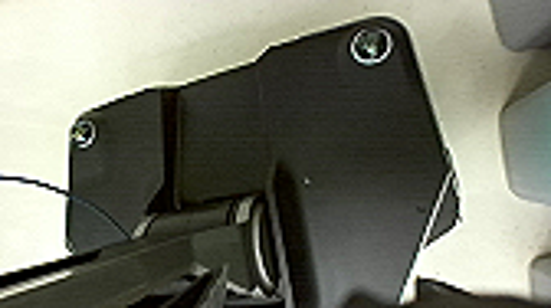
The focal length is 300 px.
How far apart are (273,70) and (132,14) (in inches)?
27.23

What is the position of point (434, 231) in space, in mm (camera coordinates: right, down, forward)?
(196, 95, 365)

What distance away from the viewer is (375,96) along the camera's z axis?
1.308 ft

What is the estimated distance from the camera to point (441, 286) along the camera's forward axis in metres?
0.102

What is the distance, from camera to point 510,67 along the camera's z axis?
60.2 centimetres

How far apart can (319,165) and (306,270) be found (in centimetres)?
13.6

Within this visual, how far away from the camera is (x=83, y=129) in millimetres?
557

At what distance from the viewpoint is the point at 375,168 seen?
0.386 meters

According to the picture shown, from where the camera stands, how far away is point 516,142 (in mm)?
528

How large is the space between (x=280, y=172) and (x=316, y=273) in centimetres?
13.9

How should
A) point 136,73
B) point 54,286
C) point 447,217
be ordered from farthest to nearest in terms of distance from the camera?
point 136,73
point 447,217
point 54,286

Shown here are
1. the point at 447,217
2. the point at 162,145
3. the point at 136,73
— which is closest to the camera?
the point at 447,217

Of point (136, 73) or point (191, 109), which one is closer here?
point (191, 109)

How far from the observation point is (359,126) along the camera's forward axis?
1.313ft

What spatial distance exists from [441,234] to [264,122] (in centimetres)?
27.7

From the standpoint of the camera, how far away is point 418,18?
2.169 ft

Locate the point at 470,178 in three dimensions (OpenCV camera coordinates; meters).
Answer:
(0.398, 0.050, 0.603)

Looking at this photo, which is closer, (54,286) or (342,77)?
(54,286)

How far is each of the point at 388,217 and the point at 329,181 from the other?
0.085m

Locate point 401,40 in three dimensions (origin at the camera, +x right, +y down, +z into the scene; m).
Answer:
(0.170, -0.152, 0.397)

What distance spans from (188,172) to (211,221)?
183 mm

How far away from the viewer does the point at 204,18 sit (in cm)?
83.0

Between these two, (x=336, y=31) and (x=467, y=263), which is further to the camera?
(x=467, y=263)
